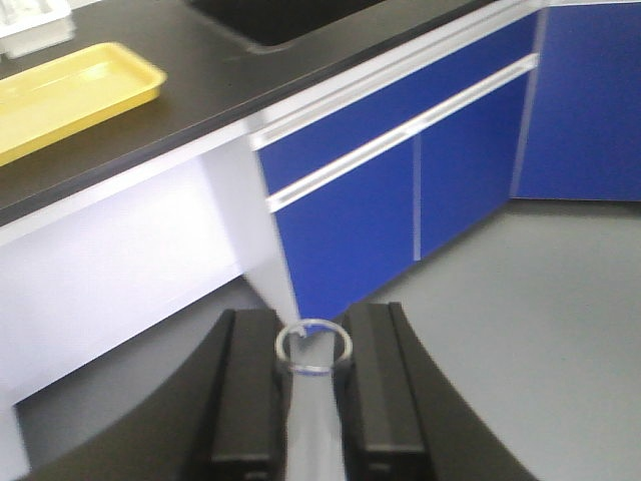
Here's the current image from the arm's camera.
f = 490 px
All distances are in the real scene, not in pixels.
**Question:** For the log: distance between point (x=481, y=24) and point (x=422, y=97)?
**Answer:** 188 mm

**Question:** I need to know: is point (x=587, y=190) over 2200 mm from the camera? Reply YES or NO.
**Answer:** NO

**Question:** Can you tell if point (x=481, y=24) is more than 1900 mm away from the camera? Reply YES or NO.
**Answer:** NO

